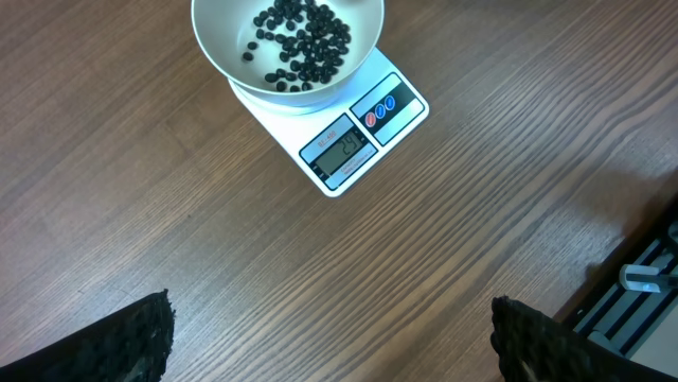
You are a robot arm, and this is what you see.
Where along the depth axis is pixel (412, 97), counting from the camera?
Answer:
I'd say 37.7 centimetres.
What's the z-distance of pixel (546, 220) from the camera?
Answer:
Around 38.1 centimetres.
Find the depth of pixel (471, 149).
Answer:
Roughly 39.0 centimetres from the viewpoint.
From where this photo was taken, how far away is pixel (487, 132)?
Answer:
About 39.4 centimetres.
